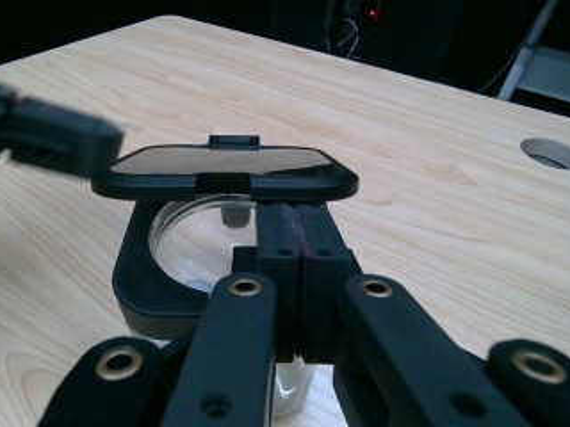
Input: How much is the distance from the black collar near 146,285 to point 335,114 (inches)?
Output: 11.9 in
Input: Looking at this photo, what's the depth of the black collar near 146,285 (inches)?
Output: 4.6 in
Input: depth from camera for point 107,155
In inches, please.
Output: 6.1 in
Input: Between point 446,54 and point 56,162, what's closest to the camera?
Output: point 56,162
Input: How far into the scene is point 227,77, counting from the camera (inches)?
Output: 17.0 in
Input: Between point 252,363 and point 335,114, which is further from where the shot was taken?
Output: point 335,114
Input: In this picture, how far from the camera is point 415,86 (inches)?
Output: 17.3 in
